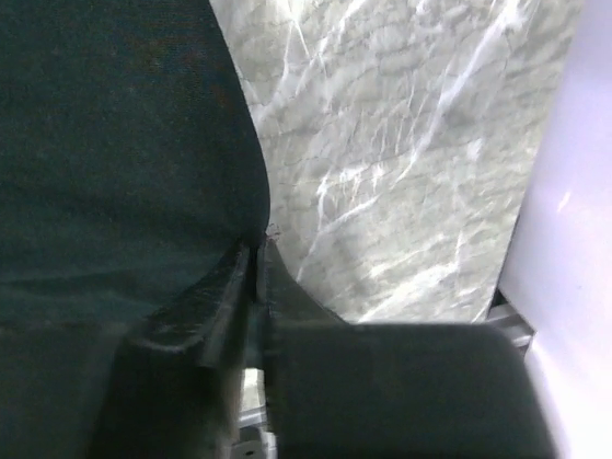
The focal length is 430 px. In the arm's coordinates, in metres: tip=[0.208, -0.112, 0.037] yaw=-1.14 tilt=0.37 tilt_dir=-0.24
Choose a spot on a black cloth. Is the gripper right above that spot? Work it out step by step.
Black cloth: at (90, 173)
Where the gripper would land: (241, 203)
Error right in the image ≈ -0.053 m
Error up in the image ≈ 0.022 m
Image right, in the arm's axes = (cos(yaw), sin(yaw)) = (cos(-1.14), sin(-1.14)) = (0.418, -0.909)
Image up, in the arm's axes = (-sin(yaw), cos(yaw)) = (0.909, 0.418)
Move = error right * image right + error up * image up = -0.053 * (0.418, -0.909) + 0.022 * (0.909, 0.418) = (-0.002, 0.057) m
Target = tip + move = (0.208, -0.112) + (-0.002, 0.057) = (0.206, -0.055) m
Length of the move = sqrt((-0.002)^2 + 0.057^2) = 0.057 m
Lined up (within 0.02 m)? 0.057 >= 0.02, so no
